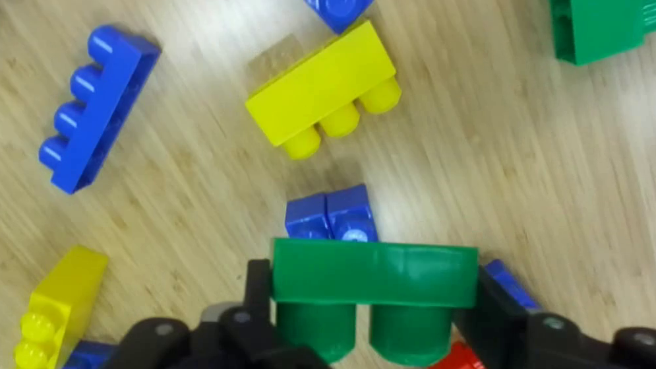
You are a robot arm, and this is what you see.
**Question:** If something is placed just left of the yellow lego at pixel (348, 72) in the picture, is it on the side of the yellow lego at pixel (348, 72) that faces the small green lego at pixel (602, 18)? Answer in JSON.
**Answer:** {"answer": "no"}

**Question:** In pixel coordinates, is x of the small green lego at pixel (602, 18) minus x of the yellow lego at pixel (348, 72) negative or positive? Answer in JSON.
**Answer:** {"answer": "positive"}

